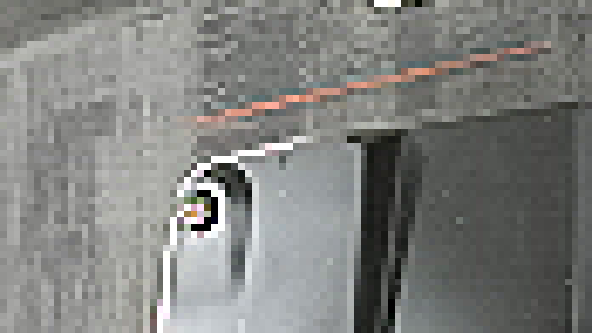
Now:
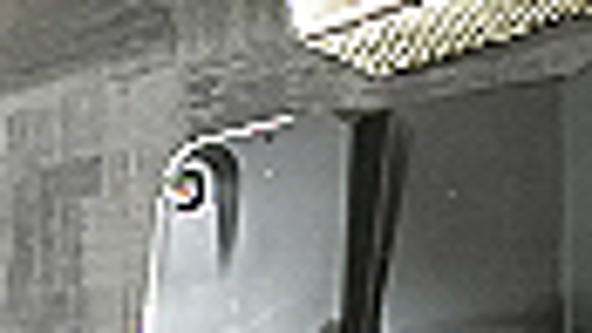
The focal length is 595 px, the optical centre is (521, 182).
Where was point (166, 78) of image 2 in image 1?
[180, 18]
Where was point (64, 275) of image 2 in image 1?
[78, 215]
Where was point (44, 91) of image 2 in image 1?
[61, 37]
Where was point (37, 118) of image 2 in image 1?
[54, 64]
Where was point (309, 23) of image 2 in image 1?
out of view
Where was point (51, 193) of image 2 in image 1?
[65, 136]
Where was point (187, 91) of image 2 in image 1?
[200, 31]
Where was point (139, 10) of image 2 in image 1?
out of view
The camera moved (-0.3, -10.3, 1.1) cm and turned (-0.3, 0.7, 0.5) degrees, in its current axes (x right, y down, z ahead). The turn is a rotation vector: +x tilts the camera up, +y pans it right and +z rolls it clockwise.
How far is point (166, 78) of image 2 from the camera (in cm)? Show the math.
In image 1: (180, 18)
Lens distortion: small
Without the rotation = (180, 18) rotated by (0.3, -0.7, -0.5) degrees = (168, 16)
Disparity in y = 16 − 78 = -62 px
Pixels from centre = 16 − 182 = -166 px
Depth = (focal length × move down − pixels from centre × move ahead) ÷ disparity = (595 × (-10.3) − (-166) × 1.1) ÷ (-62) = (-6128.5 − (-182.6)) ÷ (-62) = -5945.9 ÷ (-62) = 95.9 cm
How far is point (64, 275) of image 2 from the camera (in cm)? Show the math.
In image 1: (78, 215)
Lens distortion: small
Without the rotation = (78, 215) rotated by (0.3, -0.7, -0.5) degrees = (67, 216)
Disparity in y = 216 − 275 = -59 px
Pixels from centre = 216 − 182 = 34 px
Depth = (focal length × move down − pixels from centre × move ahead) ÷ disparity = (595 × (-10.3) − 34 × 1.1) ÷ (-59) = (-6128.5 − 37.4) ÷ (-59) = -6165.9 ÷ (-59) = 104.5 cm
